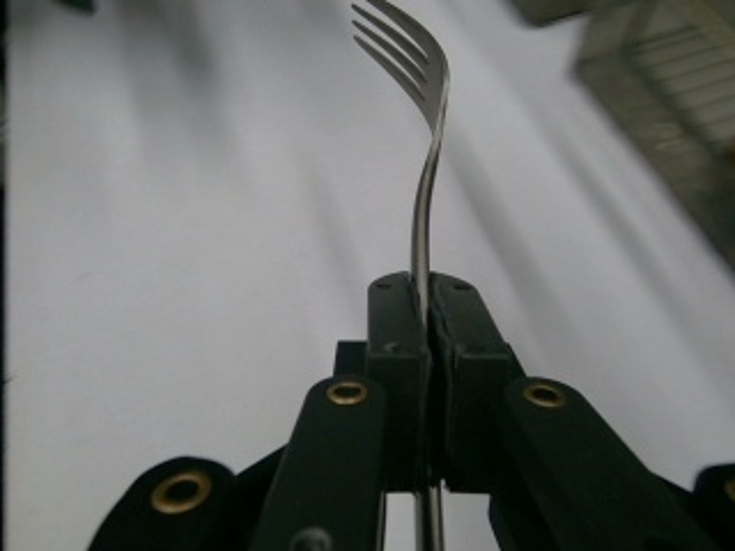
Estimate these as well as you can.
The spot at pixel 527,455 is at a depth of 60 millimetres.
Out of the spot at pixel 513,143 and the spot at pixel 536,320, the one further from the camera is the spot at pixel 513,143.
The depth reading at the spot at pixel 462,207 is 205 millimetres.
